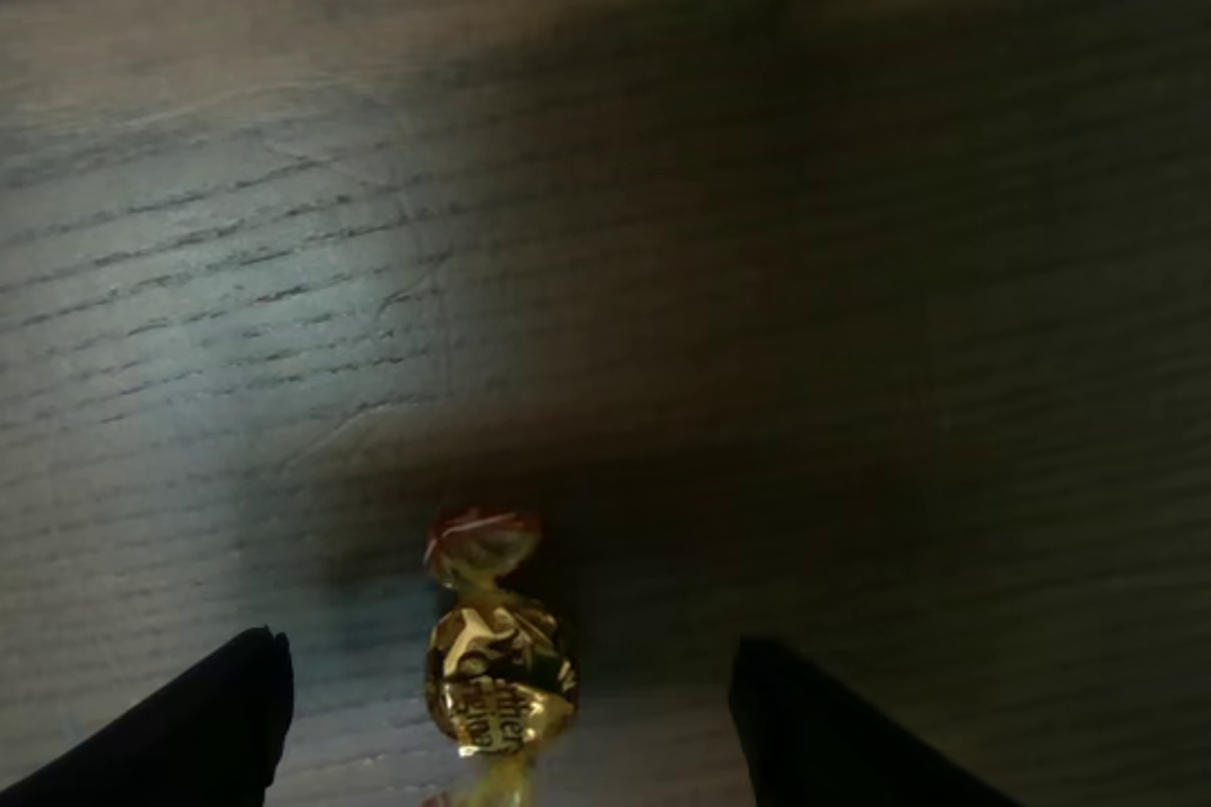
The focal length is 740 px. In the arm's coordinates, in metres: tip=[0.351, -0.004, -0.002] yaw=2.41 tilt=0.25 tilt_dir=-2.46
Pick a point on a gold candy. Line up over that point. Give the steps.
Gold candy: at (496, 660)
Going straight down, the gripper lands at: (522, 628)
Offset right in the picture ≈ -0.004 m
Offset up in the picture ≈ -0.005 m
Picture right, in the arm's axes = (cos(yaw), sin(yaw)) = (cos(2.41), sin(2.41)) = (-0.744, 0.668)
Picture up, in the arm's axes = (-sin(yaw), cos(yaw)) = (-0.668, -0.744)
Move = offset right × picture right + offset up × picture up = -0.004 × (-0.744, 0.668) + (-0.005) × (-0.668, -0.744) = (0.006, 0.001) m
Target = tip + move = (0.351, -0.004) + (0.006, 0.001) = (0.357, -0.003) m
Distance to move = √(0.006² + 0.001²) = 0.006 m
Lined up already (within 0.02 m)? 0.006 < 0.02, so yes
